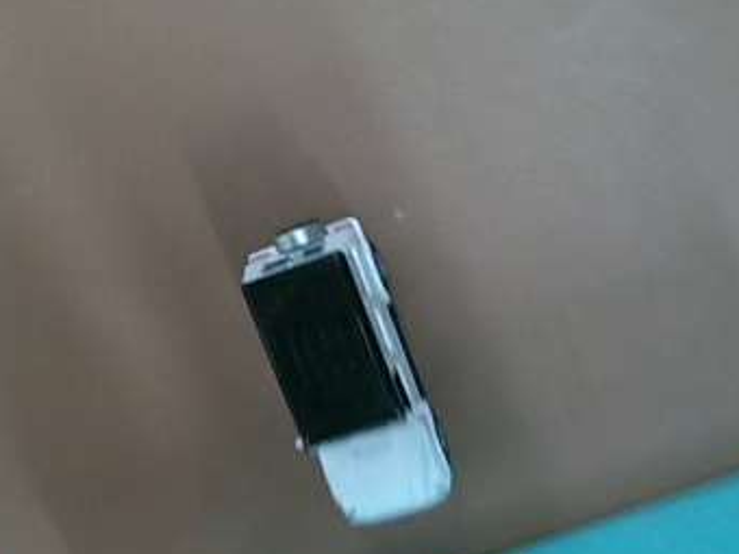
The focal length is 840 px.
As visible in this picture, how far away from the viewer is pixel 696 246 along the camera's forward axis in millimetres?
349

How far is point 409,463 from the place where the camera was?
330 millimetres

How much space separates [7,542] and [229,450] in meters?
0.13

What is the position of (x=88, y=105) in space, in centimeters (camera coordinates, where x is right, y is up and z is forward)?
(-12.3, 7.5, 35.6)

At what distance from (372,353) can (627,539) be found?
0.433ft

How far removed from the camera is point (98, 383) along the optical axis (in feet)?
1.25

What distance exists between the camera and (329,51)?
34.5 cm

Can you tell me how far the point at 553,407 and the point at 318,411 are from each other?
0.11 meters

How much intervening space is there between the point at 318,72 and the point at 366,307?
0.343 ft

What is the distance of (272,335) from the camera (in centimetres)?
31.2

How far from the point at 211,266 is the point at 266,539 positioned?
0.429 ft

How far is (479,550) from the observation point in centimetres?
38.2

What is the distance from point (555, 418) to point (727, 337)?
0.08 meters

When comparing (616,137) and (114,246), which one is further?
(114,246)

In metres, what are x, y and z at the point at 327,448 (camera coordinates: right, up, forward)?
(-0.017, -0.066, 0.326)

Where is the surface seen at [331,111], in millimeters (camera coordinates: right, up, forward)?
(-16, 69, 350)

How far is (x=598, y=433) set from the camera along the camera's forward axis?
0.37 metres

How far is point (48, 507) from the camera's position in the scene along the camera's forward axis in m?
0.40

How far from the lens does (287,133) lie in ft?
1.16

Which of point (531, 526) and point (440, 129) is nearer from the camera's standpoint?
point (440, 129)
